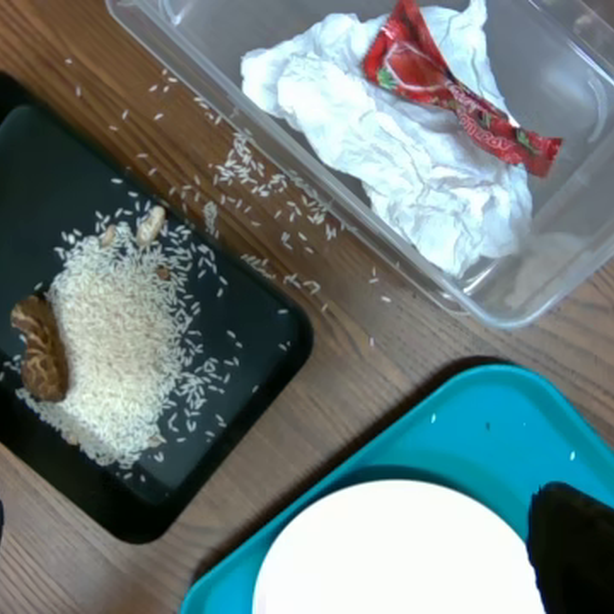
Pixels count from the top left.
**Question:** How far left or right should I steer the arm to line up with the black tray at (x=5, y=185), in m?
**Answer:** My estimate is 0.180m to the left.

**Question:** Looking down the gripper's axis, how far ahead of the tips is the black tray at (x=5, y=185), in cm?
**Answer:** Close to 30.3cm.

